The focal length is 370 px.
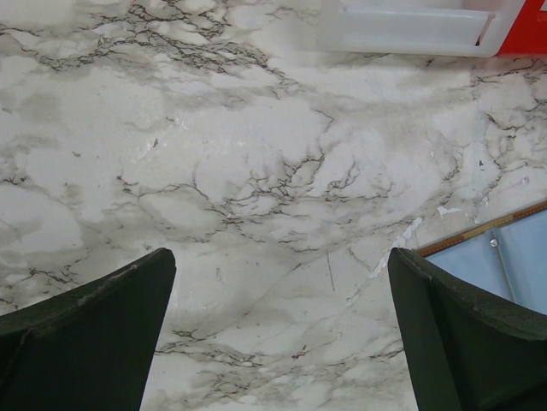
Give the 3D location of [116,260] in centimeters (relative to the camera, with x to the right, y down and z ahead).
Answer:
(-11.3, 4.0, 27.6)

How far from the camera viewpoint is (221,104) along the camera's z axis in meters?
0.267

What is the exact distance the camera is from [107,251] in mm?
275

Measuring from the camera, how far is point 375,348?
0.280m

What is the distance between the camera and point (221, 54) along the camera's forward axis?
265 millimetres

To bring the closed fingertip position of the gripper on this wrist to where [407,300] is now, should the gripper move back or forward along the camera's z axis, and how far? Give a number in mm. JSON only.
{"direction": "back", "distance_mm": 26}

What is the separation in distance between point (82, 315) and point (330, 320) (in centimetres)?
21.9

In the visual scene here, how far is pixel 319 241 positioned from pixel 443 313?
0.593 ft

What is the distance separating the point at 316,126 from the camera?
26.8cm

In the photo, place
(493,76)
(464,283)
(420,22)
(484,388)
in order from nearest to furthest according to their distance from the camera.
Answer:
1. (484,388)
2. (464,283)
3. (420,22)
4. (493,76)

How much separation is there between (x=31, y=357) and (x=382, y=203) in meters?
0.239

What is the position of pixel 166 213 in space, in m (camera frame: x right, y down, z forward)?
(-0.077, 0.006, 0.273)

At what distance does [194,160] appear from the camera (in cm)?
27.0

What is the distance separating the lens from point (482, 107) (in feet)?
0.873

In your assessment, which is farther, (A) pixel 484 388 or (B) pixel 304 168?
(B) pixel 304 168

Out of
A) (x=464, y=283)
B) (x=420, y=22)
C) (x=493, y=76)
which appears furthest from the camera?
(x=493, y=76)

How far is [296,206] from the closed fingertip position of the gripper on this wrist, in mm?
125

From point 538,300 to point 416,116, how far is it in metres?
0.171

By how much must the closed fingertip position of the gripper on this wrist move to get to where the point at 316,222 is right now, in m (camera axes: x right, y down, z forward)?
(0.028, -0.008, 0.124)

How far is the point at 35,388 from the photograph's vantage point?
72 millimetres

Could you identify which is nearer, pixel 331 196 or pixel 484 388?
pixel 484 388

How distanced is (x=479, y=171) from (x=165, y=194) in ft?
0.770

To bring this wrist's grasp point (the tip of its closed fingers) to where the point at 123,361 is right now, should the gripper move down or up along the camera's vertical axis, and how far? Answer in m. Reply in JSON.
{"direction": "down", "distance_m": 0.023}

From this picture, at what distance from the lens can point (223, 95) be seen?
0.267 m

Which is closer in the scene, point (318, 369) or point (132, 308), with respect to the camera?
point (132, 308)

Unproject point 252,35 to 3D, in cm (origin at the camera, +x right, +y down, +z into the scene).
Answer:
(-1.4, -12.0, 26.4)

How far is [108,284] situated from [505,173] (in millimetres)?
281
